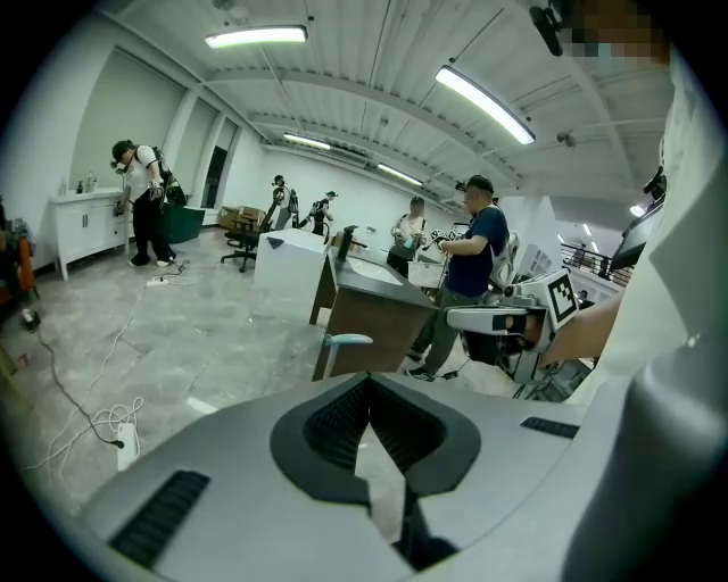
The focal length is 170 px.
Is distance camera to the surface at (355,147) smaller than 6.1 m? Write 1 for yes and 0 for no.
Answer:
1
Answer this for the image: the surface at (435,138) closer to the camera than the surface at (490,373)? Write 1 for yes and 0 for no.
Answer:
0
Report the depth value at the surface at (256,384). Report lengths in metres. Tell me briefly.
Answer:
Seen from the camera, the surface at (256,384) lies at a depth of 0.82 m.
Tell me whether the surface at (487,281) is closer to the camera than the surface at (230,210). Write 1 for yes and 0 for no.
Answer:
1
